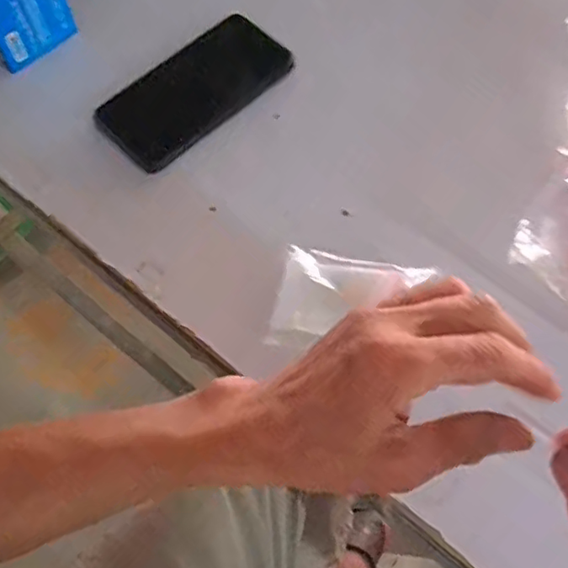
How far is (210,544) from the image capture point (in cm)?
43.5

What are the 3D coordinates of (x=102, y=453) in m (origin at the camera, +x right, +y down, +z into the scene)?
(-0.091, 0.085, 0.282)

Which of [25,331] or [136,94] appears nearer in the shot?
[136,94]

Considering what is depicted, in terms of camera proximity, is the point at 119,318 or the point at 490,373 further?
the point at 119,318

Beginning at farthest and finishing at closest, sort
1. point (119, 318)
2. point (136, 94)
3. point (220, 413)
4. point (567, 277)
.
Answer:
point (119, 318), point (136, 94), point (567, 277), point (220, 413)

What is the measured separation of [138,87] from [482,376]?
13.87 inches

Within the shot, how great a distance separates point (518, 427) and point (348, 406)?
0.266 feet

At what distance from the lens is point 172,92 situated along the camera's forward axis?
1.510ft

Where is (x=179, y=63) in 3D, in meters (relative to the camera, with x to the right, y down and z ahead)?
(-0.085, -0.178, 0.471)

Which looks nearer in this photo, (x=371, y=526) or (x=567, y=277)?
(x=567, y=277)

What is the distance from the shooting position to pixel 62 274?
43.70 inches

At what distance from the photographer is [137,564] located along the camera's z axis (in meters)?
0.42

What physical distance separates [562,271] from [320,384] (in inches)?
8.77

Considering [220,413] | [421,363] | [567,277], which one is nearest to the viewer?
[421,363]

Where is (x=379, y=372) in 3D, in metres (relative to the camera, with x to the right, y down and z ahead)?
(0.040, 0.037, 0.242)

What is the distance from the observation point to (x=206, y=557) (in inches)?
17.03

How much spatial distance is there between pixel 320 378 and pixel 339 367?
1.1 centimetres

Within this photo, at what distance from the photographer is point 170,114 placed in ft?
1.49

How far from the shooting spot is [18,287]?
1.20 meters

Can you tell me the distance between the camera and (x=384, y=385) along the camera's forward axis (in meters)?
0.24

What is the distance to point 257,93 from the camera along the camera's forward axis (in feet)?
1.56

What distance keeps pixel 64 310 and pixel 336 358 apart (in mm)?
1000

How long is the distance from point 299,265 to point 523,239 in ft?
0.48
